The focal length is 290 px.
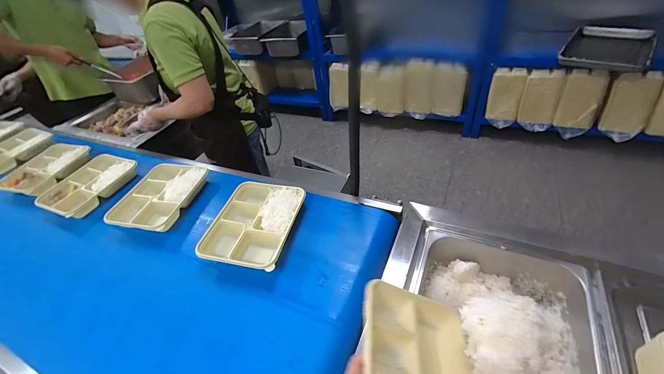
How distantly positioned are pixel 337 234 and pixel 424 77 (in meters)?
1.639

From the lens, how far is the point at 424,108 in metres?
2.065

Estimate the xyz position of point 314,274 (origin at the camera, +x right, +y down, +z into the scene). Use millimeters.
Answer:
(-39, 190, 634)

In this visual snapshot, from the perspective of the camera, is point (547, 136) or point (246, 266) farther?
point (547, 136)

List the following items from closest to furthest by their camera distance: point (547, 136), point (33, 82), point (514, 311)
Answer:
point (514, 311) < point (33, 82) < point (547, 136)

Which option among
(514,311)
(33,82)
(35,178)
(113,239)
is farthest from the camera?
(33,82)

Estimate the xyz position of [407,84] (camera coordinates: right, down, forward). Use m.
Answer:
(0.529, -0.721, 2.048)

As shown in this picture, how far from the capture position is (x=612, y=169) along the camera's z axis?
5.523ft

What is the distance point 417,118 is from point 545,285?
5.391ft

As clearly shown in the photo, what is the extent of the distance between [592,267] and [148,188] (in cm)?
113.4

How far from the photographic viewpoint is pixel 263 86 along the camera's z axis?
2.534 m

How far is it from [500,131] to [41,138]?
2.401 meters

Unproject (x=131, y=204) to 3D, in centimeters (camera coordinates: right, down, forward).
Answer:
(-58.6, 5.2, 85.0)

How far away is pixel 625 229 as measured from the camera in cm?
136.9

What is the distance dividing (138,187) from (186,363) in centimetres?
53.9

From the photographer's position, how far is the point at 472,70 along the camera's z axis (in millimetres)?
1801

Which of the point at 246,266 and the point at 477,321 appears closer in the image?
the point at 477,321

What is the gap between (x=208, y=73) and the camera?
0.956 metres

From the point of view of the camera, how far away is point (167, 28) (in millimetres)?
829

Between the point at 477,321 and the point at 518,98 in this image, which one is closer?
the point at 477,321

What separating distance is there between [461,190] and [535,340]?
1427 mm

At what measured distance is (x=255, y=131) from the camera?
1183mm

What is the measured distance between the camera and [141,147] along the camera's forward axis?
123.3cm
